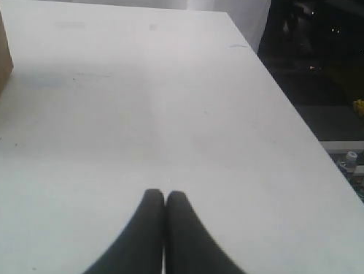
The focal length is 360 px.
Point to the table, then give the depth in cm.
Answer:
(152, 107), 43.7 cm

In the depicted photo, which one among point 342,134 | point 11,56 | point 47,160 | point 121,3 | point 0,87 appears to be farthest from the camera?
point 342,134

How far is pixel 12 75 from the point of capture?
0.452 metres

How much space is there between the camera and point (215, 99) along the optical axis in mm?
471

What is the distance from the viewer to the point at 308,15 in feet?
8.113

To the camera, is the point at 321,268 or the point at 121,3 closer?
the point at 321,268

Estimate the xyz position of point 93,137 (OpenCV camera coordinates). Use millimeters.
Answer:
(-94, 1, 381)

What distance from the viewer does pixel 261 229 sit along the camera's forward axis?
12.50 inches

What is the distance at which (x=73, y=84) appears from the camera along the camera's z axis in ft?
1.490

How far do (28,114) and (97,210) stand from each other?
15.8 centimetres

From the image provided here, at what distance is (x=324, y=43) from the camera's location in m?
2.314

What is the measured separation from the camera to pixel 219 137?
408mm

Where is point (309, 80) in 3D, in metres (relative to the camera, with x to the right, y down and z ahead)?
(0.660, -0.294, 1.907)

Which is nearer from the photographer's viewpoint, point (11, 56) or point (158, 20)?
point (11, 56)

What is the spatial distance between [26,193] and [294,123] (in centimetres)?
31.4

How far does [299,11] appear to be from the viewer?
2457 millimetres

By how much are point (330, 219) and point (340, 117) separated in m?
1.454

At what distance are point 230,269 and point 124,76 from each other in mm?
433
